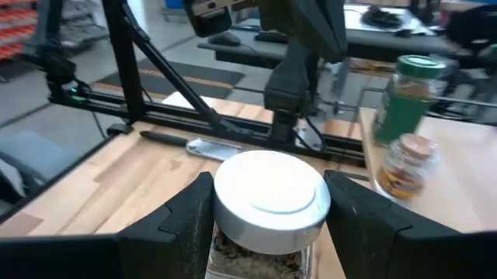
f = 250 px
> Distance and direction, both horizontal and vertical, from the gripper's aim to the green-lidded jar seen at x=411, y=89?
Right: 16.9 cm; up: 1.1 cm
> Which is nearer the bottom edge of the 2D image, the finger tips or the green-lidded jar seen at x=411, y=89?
The finger tips
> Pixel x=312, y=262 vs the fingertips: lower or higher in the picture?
Lower
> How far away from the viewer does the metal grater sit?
53.9 cm
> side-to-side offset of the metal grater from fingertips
Left: 6.8 cm
